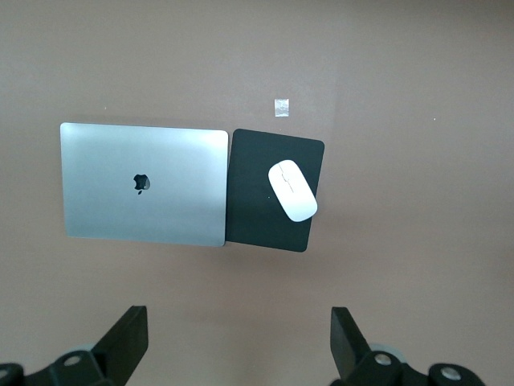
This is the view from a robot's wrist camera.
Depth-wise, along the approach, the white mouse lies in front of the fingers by 38.0cm.
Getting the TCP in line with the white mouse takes 6.3cm right and 4.8cm up.
